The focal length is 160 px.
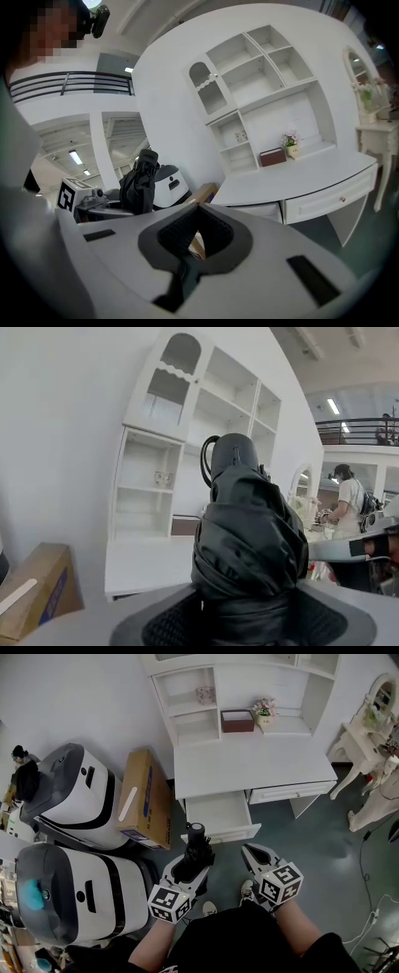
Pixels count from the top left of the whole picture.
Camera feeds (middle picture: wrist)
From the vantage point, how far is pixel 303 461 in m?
1.725

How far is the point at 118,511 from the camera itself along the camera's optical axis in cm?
90.6

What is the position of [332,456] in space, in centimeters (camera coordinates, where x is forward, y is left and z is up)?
(303.4, -331.3, 87.1)

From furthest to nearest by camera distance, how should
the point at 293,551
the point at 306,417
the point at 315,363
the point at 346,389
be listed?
the point at 315,363, the point at 346,389, the point at 306,417, the point at 293,551

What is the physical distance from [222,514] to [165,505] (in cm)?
84.9

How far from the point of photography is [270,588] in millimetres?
66

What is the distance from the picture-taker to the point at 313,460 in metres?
1.866

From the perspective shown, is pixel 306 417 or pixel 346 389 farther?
pixel 346 389

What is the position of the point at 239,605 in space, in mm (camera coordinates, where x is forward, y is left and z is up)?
(71, -19, -67)

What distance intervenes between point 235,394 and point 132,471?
37.97 inches

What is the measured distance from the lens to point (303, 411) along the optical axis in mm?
1652

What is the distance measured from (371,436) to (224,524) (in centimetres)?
497.7

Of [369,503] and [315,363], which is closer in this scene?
[369,503]

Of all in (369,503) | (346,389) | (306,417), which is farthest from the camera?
(346,389)

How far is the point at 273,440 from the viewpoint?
1.116 metres

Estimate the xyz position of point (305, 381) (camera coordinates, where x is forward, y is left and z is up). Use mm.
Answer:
(3865, -3217, 3639)

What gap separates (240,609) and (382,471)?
165.93 inches

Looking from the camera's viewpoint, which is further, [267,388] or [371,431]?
[371,431]

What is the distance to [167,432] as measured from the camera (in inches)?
29.32

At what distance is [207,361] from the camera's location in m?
0.776

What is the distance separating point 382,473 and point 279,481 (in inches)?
117.35

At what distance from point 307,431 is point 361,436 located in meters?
2.860

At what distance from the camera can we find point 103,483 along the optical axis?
851mm
